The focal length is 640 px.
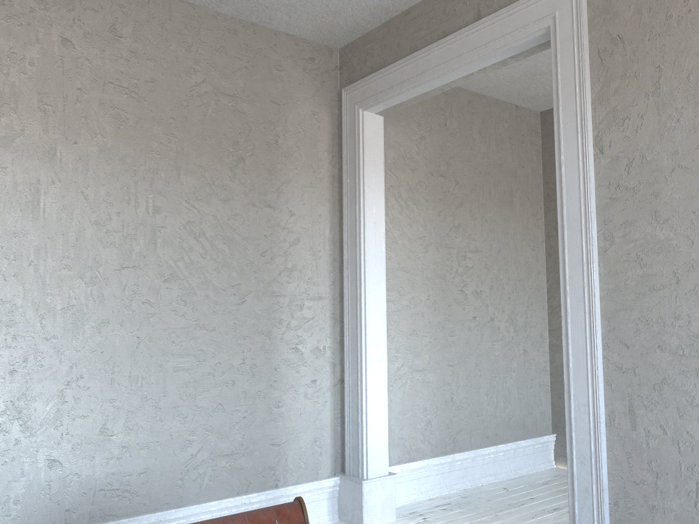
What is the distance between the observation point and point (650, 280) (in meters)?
2.67

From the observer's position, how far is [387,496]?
13.8ft

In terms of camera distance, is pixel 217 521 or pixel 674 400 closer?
pixel 217 521

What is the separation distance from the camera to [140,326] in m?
3.66

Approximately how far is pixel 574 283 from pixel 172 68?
2.64 metres

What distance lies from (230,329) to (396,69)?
76.5 inches

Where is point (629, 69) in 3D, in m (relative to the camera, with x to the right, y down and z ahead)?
(1.25, -0.86, 2.80)

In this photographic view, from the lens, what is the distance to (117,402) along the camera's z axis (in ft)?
11.7

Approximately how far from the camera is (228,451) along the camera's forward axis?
391cm

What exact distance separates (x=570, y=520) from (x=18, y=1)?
12.4ft

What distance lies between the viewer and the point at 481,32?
3.50 metres

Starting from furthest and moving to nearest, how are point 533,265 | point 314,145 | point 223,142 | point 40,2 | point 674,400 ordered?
point 533,265 > point 314,145 > point 223,142 > point 40,2 > point 674,400

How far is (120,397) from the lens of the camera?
356 centimetres

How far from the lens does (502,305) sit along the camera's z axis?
5.50m

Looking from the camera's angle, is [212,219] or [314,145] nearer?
[212,219]

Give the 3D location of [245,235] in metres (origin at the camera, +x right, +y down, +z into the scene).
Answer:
(-0.66, -0.16, 4.09)

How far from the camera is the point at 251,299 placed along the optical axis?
4.08 m

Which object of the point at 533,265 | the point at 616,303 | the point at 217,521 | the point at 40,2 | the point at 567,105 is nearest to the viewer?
the point at 217,521

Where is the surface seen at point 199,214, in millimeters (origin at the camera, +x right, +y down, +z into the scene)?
(-909, -289, 3921)

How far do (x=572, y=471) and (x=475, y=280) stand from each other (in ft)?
8.39

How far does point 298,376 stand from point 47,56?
2.37 meters

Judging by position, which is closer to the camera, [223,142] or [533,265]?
[223,142]

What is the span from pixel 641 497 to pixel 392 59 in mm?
2916
